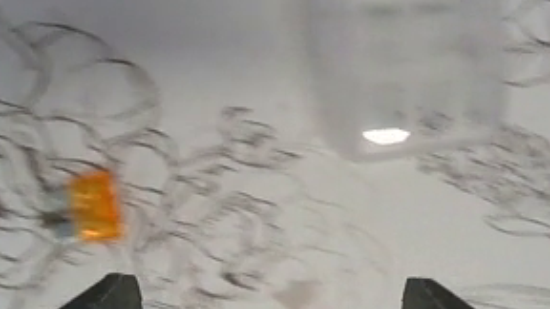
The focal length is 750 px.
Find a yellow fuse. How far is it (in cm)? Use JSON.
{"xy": [96, 216], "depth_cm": 21.0}
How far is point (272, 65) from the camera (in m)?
0.22
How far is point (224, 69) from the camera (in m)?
0.21
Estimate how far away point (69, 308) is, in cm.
12.3
